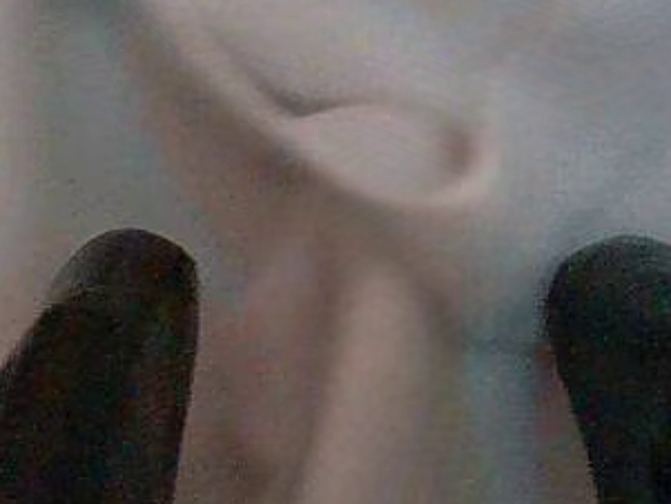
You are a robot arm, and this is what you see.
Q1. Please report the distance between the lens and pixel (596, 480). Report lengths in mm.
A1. 85 millimetres

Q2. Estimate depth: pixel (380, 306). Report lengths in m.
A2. 0.098 metres

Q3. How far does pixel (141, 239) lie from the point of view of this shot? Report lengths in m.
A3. 0.090 metres

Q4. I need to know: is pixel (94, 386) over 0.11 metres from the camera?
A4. no

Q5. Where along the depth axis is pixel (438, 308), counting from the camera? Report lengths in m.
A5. 0.096 metres

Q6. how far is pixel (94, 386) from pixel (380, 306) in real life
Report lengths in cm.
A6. 3.7 centimetres

